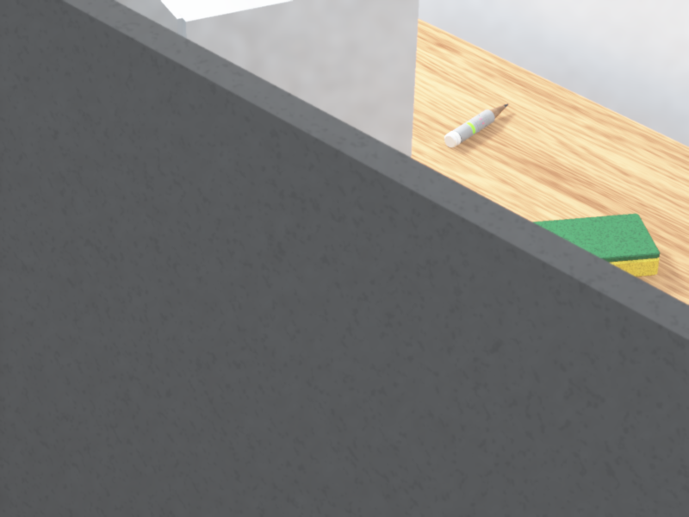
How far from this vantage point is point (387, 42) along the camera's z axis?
1.474 m

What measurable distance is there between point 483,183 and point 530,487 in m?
1.116

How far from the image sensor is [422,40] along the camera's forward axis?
2.306 m

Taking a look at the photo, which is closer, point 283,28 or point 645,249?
point 283,28

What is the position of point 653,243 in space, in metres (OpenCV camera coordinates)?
(0.284, -0.014, 1.931)

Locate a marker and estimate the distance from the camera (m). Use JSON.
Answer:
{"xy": [473, 126], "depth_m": 2.127}

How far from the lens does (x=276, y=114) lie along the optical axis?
0.994 m

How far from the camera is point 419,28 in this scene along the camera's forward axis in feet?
7.644

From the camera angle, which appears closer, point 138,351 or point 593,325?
point 593,325

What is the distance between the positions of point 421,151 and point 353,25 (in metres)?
0.662

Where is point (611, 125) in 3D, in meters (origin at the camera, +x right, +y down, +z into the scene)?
(0.275, -0.137, 2.162)

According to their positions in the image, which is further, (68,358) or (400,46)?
(400,46)

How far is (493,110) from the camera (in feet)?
7.071

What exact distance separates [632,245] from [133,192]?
903 mm

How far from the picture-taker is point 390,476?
1037 mm

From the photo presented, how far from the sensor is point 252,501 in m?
1.139

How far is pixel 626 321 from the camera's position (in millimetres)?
872

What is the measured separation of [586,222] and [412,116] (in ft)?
1.572
